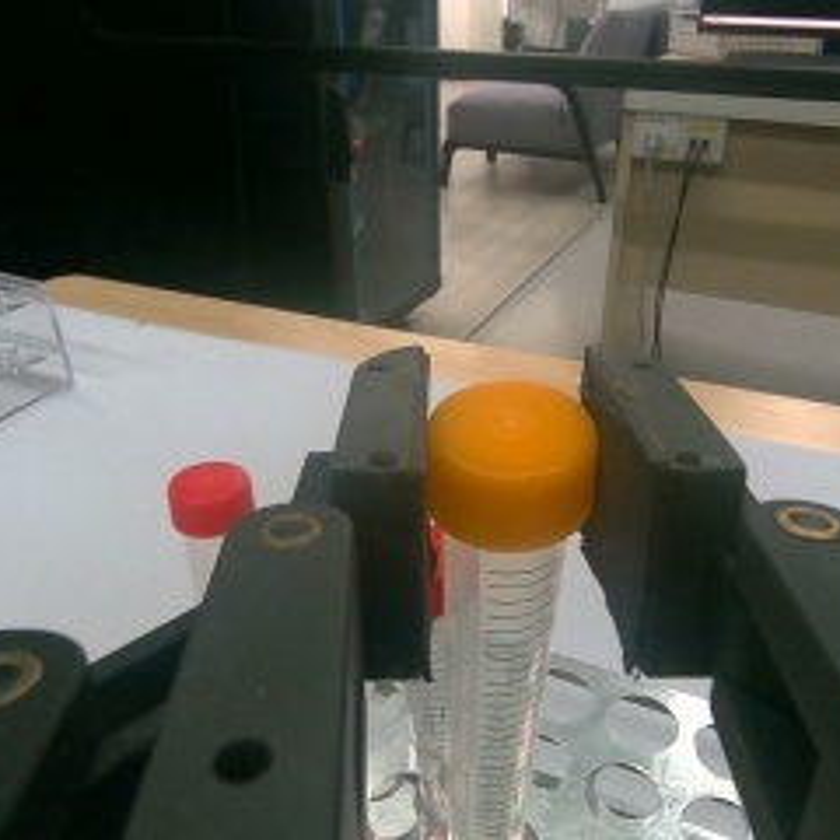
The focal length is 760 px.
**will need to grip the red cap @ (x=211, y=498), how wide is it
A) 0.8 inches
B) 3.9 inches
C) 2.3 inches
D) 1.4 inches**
A

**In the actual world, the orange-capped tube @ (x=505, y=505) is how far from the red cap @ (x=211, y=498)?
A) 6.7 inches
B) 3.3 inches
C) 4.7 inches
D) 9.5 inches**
C

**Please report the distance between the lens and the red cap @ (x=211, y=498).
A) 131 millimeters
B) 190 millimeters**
B

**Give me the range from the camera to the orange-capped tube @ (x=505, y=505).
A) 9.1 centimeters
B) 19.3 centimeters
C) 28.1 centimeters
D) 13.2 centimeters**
A

